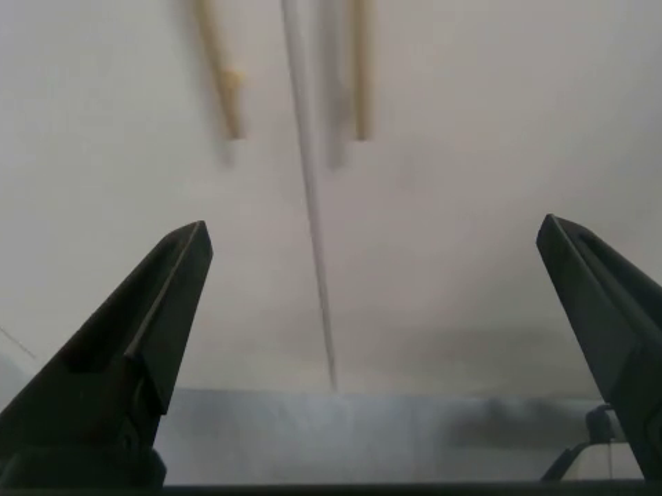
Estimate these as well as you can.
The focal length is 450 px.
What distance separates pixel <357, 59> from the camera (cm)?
around 26.5 cm
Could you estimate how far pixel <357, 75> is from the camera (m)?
around 0.272 m
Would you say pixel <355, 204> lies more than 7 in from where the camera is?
yes
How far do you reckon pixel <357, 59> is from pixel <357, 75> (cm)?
around 1.0 cm
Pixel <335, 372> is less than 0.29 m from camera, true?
no
